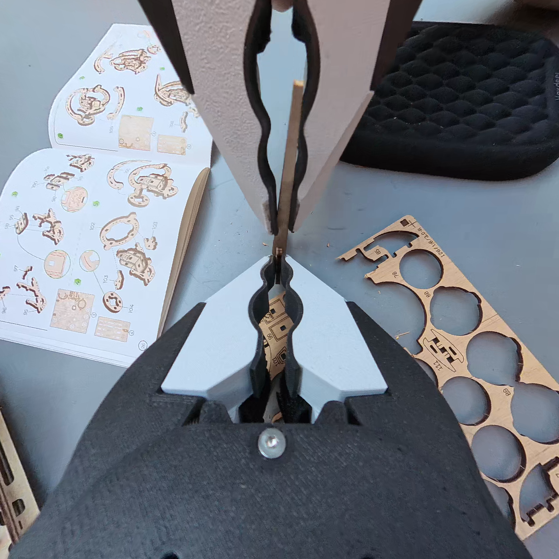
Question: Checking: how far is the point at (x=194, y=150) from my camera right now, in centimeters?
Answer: Roughly 18.3 cm from the viewpoint.

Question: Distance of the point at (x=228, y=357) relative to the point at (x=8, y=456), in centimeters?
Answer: Around 16.7 cm.

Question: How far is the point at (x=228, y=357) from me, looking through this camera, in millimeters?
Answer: The camera is 73 mm from the point at (x=228, y=357).

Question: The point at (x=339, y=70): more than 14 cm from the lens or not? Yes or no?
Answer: no

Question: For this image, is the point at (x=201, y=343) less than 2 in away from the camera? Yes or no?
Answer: no

